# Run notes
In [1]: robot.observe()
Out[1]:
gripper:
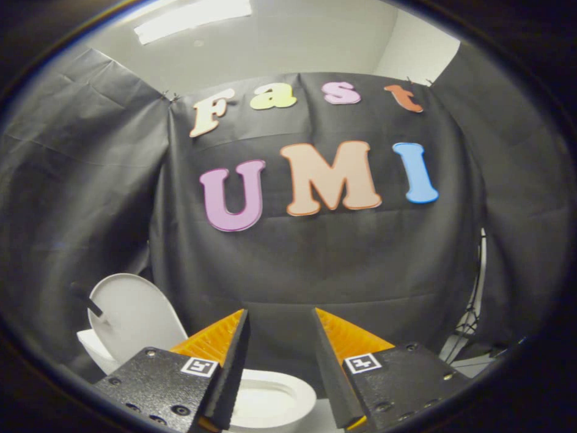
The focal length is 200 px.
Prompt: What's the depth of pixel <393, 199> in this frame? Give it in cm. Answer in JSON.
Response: {"value_cm": 64.2}

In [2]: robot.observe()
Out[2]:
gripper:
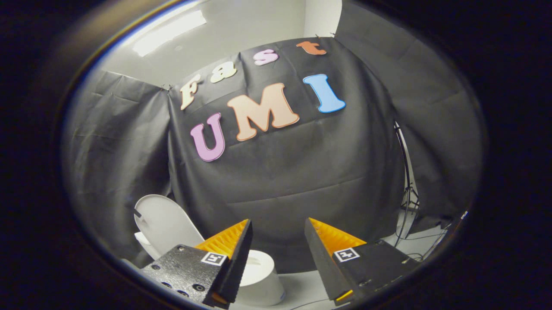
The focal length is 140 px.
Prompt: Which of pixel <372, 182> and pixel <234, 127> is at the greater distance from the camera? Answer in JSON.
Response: {"value": "pixel <234, 127>"}

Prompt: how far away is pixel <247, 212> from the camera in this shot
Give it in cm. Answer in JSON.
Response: {"value_cm": 69.3}

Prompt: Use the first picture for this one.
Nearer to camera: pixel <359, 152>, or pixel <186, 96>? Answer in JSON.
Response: {"value": "pixel <359, 152>"}

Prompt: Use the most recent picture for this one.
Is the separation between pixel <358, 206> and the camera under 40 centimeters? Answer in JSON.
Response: {"value": false}

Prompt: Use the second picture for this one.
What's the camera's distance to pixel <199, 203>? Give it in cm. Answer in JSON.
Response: {"value_cm": 76.1}

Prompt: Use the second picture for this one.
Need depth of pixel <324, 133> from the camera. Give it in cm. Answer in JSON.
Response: {"value_cm": 63.8}

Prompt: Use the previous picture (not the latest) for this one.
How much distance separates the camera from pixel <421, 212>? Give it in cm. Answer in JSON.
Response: {"value_cm": 61.9}

